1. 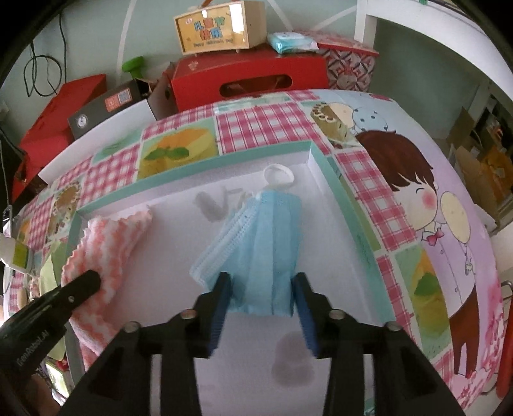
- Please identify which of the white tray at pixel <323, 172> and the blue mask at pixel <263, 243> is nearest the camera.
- The blue mask, it seems.
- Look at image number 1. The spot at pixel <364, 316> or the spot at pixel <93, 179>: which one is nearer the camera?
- the spot at pixel <364, 316>
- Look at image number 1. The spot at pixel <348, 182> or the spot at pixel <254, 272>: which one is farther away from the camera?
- The spot at pixel <348, 182>.
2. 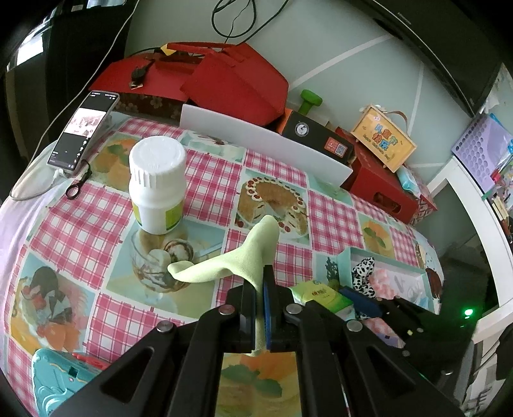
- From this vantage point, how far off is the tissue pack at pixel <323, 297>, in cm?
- Maybe 18.5 centimetres.
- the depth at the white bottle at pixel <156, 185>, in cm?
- It's about 14.4 centimetres away.
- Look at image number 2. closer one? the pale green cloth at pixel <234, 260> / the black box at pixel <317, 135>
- Should be the pale green cloth.
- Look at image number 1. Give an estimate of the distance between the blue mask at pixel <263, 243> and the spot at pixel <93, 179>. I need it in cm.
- That's roughly 30.0 centimetres.
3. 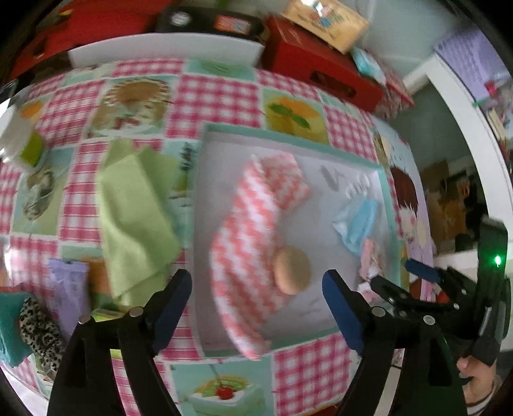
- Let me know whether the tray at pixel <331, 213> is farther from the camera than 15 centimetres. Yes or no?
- yes
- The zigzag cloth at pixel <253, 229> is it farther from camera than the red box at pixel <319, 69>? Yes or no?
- no
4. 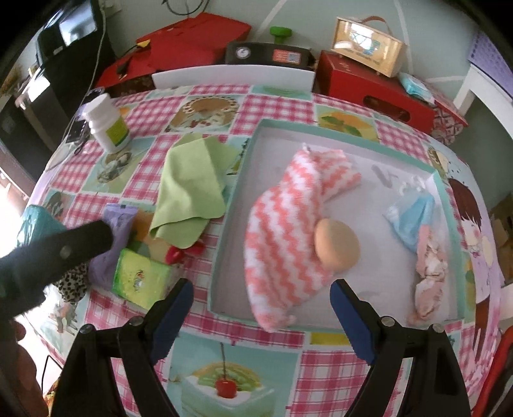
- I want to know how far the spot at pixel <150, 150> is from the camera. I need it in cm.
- It's roughly 25.6 centimetres from the lens.
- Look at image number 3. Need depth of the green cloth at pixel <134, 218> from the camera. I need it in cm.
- It's 15.3 centimetres away.
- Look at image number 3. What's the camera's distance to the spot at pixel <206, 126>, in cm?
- Close to 18.7 centimetres.
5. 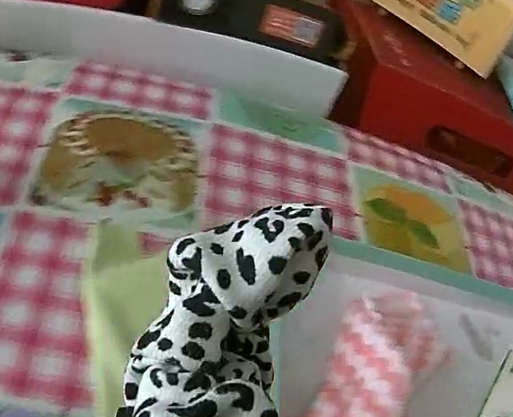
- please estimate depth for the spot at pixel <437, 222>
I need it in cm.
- That's 42.5 centimetres.
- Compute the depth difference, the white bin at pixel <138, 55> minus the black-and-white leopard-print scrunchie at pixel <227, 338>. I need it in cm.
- By about 35.9 centimetres.
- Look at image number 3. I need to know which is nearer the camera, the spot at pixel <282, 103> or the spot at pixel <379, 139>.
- The closer one is the spot at pixel <282, 103>.
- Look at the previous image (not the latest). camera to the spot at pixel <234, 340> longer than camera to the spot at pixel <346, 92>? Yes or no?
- no
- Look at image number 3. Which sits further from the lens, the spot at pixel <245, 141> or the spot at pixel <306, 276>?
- The spot at pixel <245, 141> is the more distant one.
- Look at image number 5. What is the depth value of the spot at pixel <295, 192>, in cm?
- Looks like 38.4 centimetres.
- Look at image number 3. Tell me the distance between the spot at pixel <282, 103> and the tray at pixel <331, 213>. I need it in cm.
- Best guess: 18.6 centimetres.
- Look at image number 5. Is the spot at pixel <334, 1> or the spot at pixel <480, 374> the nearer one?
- The spot at pixel <480, 374> is nearer.
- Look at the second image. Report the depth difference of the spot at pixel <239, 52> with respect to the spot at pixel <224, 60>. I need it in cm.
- The spot at pixel <239, 52> is 7.8 centimetres farther back.
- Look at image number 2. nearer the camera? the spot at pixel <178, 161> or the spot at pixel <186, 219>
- It looks like the spot at pixel <178, 161> is nearer.
